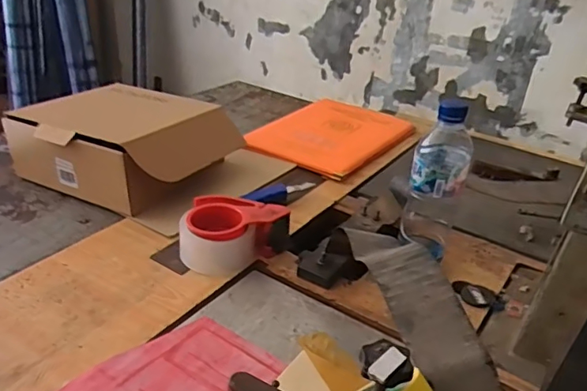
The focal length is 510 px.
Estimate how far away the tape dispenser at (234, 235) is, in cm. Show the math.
Edge pixels: (178, 233), (286, 233)
True span ≈ 14.6 cm
Span in pixels = 286 − 178 = 108 px
Depth = focal length × true span ÷ span in pixels = 510 × 14.6 ÷ 108 = 68.9 cm
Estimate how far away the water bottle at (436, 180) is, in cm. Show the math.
Edge pixels: (460, 99), (416, 242)
True span ≈ 19.1 cm
Span in pixels = √((460 − 416)² + (242 − 99)²) = 150 px
Depth = focal length × true span ÷ span in pixels = 510 × 19.1 ÷ 150 = 64.9 cm
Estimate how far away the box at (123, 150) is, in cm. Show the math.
Edge pixels: (16, 172), (230, 116)
True span ≈ 37.5 cm
Span in pixels = √((230 − 16)² + (172 − 116)²) = 221 px
Depth = focal length × true span ÷ span in pixels = 510 × 37.5 ÷ 221 = 86.5 cm
